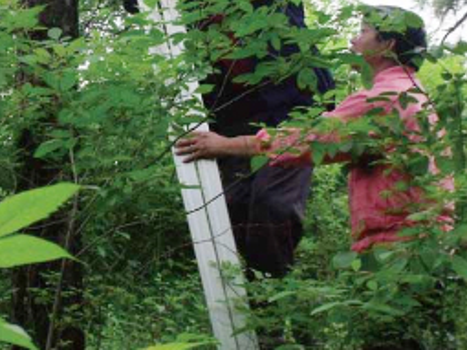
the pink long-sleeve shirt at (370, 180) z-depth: 4746 millimetres.
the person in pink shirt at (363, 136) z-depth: 4256 millimetres.
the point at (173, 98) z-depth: 4434 millimetres.
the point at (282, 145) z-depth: 4420 millimetres.
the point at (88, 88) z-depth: 4340 millimetres.
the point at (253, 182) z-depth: 5283 millimetres.
